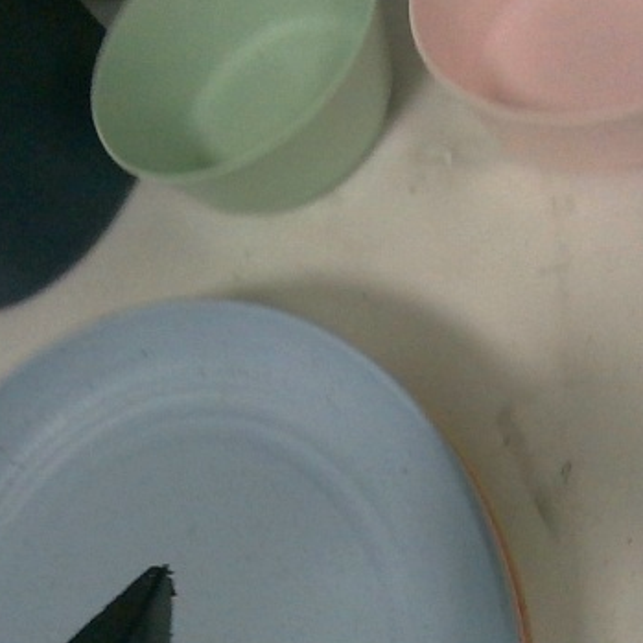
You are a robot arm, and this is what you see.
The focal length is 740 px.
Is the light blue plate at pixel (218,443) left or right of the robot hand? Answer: left
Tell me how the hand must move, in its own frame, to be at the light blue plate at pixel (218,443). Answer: Left 5.9 cm, down 6.9 cm, forward 13.8 cm
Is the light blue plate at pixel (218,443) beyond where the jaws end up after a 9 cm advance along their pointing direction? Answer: Yes
